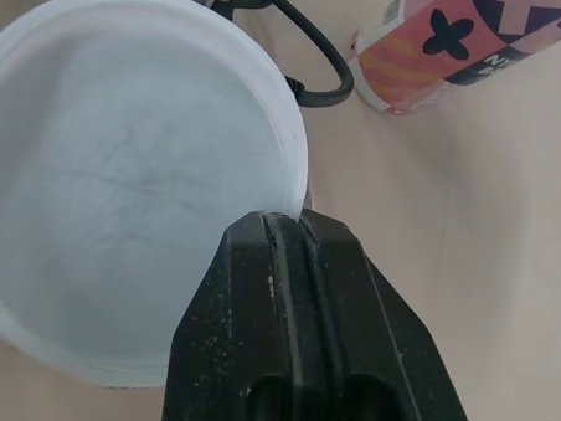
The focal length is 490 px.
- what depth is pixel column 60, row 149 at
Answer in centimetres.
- It's 10.4 centimetres away.
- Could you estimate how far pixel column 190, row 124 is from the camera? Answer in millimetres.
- Close to 110 millimetres.
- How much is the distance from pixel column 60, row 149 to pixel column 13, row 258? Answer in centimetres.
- I get 2.6 centimetres.
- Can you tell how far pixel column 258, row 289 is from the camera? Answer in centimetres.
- The camera is 6.6 centimetres from pixel column 258, row 289.
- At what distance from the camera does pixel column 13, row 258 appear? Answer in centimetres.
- Maybe 9.7 centimetres.
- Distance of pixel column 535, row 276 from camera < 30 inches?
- Yep
